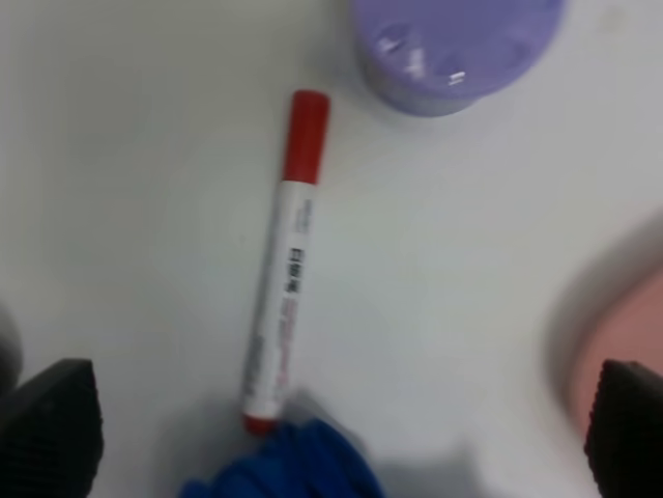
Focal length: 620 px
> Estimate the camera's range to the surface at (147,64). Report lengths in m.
0.273
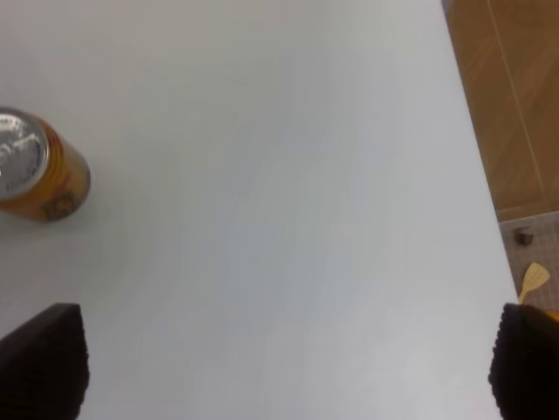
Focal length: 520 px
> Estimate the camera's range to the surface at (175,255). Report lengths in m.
0.414
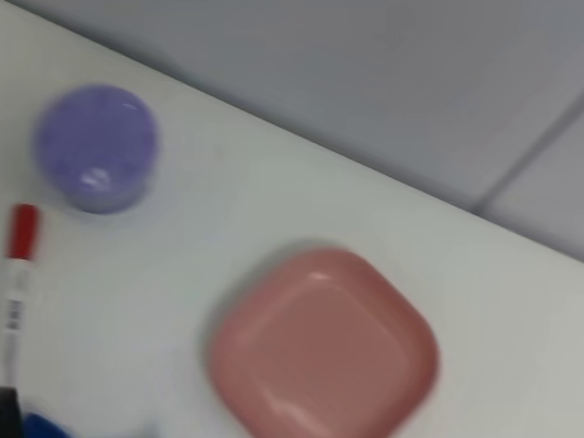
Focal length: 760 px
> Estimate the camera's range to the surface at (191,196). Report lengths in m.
0.538
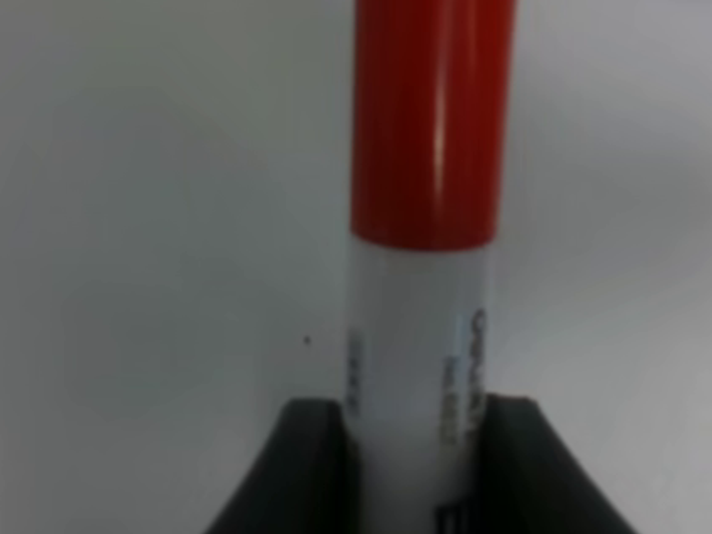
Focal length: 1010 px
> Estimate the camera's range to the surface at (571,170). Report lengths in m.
0.170
